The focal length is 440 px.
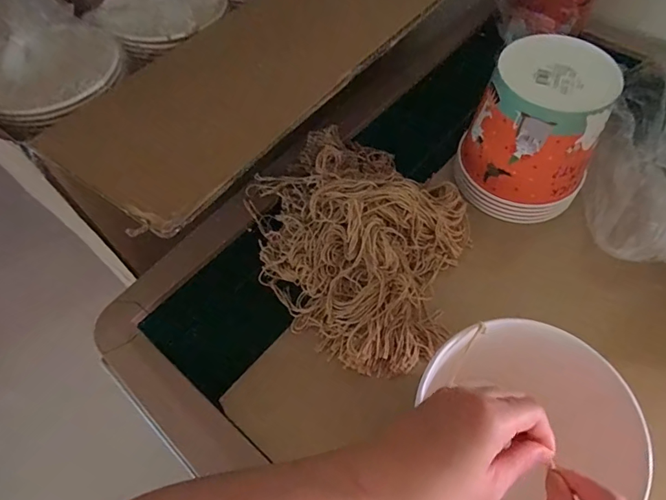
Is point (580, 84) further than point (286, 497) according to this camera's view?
Yes

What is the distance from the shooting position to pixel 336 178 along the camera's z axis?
0.520 m

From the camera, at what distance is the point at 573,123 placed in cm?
43.8

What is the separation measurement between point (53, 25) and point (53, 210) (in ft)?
1.486

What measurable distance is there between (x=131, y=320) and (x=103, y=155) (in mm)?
206

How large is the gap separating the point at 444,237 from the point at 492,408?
0.272 meters

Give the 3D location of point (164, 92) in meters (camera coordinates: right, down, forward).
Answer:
(-0.204, -0.191, 0.550)

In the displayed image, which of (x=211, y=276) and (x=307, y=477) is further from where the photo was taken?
(x=211, y=276)

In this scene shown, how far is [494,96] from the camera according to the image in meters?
0.474

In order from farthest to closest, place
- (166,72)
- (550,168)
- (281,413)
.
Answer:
1. (166,72)
2. (550,168)
3. (281,413)

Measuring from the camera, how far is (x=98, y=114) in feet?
1.687

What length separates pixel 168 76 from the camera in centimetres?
54.4

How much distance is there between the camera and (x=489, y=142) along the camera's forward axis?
502 millimetres

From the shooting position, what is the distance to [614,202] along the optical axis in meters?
0.533

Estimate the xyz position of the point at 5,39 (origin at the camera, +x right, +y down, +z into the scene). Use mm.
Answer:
(-361, -232, 510)

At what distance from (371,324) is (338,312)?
0.124 feet

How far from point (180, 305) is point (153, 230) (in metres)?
0.197

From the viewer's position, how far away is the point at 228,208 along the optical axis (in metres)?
0.569

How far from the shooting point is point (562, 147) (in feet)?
1.513

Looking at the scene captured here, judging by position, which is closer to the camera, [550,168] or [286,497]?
[286,497]

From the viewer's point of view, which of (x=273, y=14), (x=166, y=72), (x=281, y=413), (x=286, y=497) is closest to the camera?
(x=286, y=497)

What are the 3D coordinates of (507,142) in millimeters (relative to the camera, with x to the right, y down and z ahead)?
(195, -119, 481)

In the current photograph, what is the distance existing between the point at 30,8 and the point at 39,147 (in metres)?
0.135
